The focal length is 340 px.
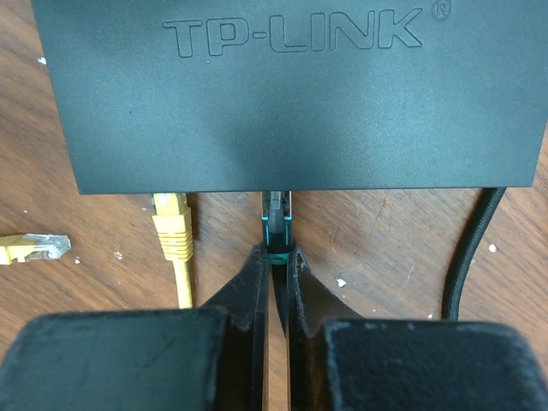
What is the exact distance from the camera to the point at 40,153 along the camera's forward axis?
0.475 ft

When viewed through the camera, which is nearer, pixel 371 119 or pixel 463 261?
pixel 371 119

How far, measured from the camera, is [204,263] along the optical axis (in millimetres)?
158

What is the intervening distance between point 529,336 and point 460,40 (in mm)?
145

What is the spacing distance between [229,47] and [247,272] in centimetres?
6.9

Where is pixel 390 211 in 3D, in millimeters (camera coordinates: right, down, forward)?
(47, 0, 144)

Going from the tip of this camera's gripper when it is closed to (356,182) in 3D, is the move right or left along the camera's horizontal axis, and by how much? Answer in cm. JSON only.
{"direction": "right", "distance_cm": 2.7}

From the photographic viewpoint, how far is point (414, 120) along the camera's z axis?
10.5 centimetres

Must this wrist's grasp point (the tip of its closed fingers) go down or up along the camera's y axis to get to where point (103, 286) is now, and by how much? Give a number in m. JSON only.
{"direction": "down", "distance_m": 0.020}

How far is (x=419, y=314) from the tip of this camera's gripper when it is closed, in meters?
0.076

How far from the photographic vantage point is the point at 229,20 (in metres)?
0.097

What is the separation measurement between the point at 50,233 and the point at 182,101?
0.344 ft

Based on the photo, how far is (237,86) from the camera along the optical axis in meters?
0.103

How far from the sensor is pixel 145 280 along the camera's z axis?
164mm

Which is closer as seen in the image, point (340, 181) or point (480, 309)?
point (340, 181)

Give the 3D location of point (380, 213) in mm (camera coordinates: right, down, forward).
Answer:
(43, 1, 144)

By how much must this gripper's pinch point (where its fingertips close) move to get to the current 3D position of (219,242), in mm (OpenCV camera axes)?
(-27, -3, 5)

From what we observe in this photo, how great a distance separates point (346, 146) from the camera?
10.9 centimetres

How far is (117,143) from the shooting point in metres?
0.112

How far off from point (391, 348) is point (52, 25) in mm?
125

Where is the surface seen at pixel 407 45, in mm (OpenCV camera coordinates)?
(37, -48, 97)

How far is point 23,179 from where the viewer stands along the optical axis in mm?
149

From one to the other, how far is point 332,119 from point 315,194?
4.3cm

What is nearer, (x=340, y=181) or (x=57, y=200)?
(x=340, y=181)

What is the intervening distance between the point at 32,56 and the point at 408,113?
5.63 inches
